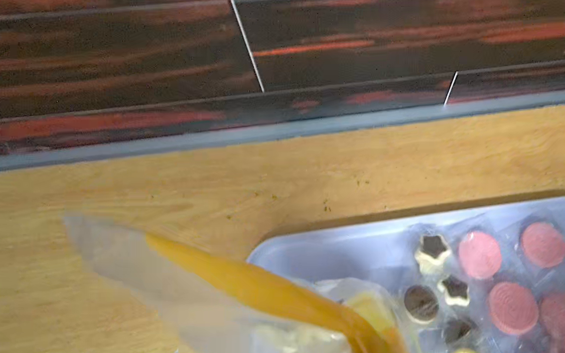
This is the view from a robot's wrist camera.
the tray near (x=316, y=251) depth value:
333 millimeters.
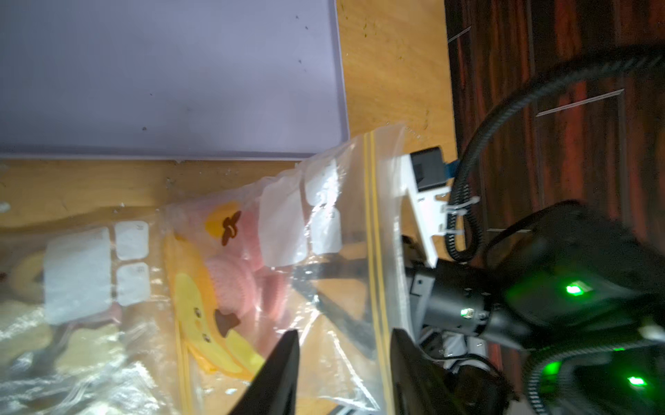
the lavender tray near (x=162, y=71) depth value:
203 millimeters.
